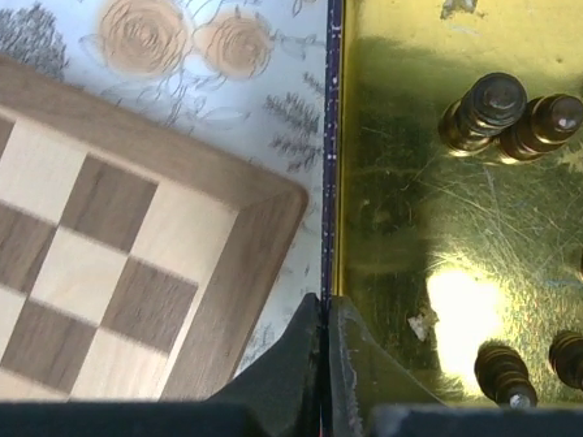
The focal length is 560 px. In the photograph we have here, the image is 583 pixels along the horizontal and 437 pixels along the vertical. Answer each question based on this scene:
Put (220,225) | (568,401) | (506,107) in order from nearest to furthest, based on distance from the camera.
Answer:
(506,107), (568,401), (220,225)

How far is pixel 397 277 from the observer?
19.2 cm

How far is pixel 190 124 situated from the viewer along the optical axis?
249 millimetres

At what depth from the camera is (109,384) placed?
22.5 centimetres

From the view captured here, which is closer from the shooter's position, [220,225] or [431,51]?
[431,51]

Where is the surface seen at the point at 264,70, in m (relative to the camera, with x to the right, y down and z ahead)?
(-0.011, -0.064, 0.247)

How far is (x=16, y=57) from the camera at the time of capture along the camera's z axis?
0.25m

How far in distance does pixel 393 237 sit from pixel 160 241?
0.300ft

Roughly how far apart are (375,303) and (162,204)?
9.2cm

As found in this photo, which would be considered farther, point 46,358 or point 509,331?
point 46,358

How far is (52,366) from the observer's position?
226 millimetres

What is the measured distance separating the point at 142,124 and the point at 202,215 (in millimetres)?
42

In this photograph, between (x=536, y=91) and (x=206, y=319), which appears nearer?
(x=536, y=91)

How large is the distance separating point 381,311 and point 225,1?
150 mm

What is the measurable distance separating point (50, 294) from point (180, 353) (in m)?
0.06

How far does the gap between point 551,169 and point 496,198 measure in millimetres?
22

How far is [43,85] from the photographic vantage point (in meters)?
0.23

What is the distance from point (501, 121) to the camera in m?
0.17

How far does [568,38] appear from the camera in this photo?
7.54 inches

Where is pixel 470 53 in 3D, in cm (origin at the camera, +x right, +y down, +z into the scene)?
(6.3, -5.8, 19.4)

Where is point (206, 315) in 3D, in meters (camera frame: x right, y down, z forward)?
(-0.033, 0.038, 0.223)

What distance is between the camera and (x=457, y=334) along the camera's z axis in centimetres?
19.1

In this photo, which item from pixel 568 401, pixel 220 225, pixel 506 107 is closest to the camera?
pixel 506 107
